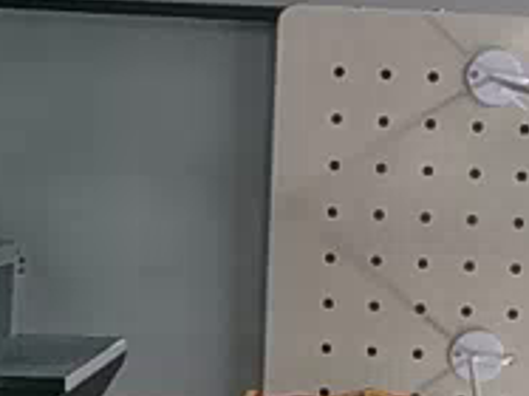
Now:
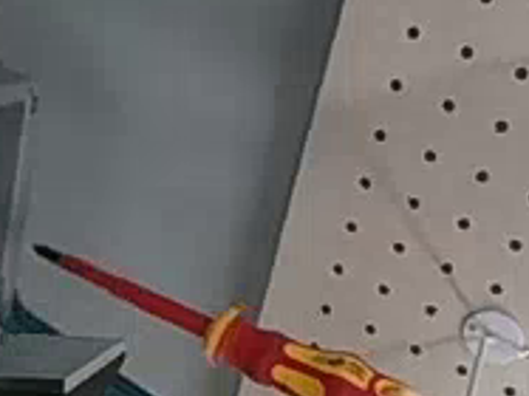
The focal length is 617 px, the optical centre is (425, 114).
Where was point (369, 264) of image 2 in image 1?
[352, 332]
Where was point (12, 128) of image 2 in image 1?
[3, 288]
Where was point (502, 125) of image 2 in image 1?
[428, 170]
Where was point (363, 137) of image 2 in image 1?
[318, 218]
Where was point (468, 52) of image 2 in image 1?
[384, 120]
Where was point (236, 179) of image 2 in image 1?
[207, 305]
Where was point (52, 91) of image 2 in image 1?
out of view
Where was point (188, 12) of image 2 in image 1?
[132, 165]
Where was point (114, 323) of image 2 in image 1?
out of view
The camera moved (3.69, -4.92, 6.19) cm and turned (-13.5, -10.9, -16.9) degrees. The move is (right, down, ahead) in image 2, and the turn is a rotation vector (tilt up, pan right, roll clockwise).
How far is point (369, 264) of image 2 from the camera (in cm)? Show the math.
Match in image 1: (352, 332)
Lens distortion: small
Corrected for the turn = (352, 332) rotated by (13.5, 10.9, 16.9) degrees = (433, 167)
Shift in y = 167 - 264 = -97 px
Pixels from centre = 167 - 114 = 53 px
Depth = (focal length * move down - pixels from centre * move ahead) / shift = (617 * (-4.92) - 53 * 6.19) / (-97) = (-3035.64 - 328.07) / (-97) = -3363.71 / (-97) = 34.7 cm
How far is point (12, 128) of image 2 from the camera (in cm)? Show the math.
Match in image 1: (3, 288)
Lens distortion: small
Corrected for the turn = (3, 288) rotated by (13.5, 10.9, 16.9) degrees = (153, 32)
Shift in x = 153 - 12 = 141 px
Pixels from centre = 153 - 425 = -272 px
Depth = (focal length * move right - pixels from centre * move ahead) / shift = (617 * 3.69 - (-272) * 6.19) / 141 = (2276.73 - (-1683.68)) / 141 = 3960.41 / 141 = 28.1 cm
